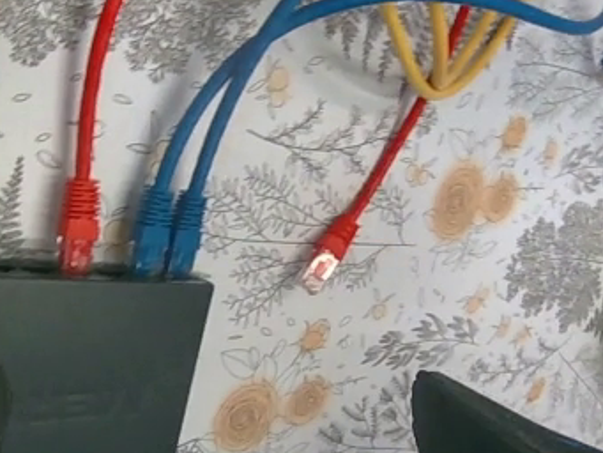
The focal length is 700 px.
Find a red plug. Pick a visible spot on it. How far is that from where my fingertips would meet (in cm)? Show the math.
Where the fingertips would meet: pixel (207, 386), depth ~ 14.9 cm
Red plug: pixel (80, 202), depth ~ 24.4 cm
Ahead = object depth - fingertip depth = 24.4 - 14.9 = 9.5 cm
Right of the fingertips ~ -4.6 cm
Down from the fingertips ~ -5.3 cm
Distance = sqrt(ahead**2 + right**2 + down**2) = sqrt(9.5**2 + (-4.6)**2 + (-5.3)**2) = 11.8 cm
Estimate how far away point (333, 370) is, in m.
0.378
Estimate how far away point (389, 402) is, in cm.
41.9
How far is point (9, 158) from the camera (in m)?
0.239
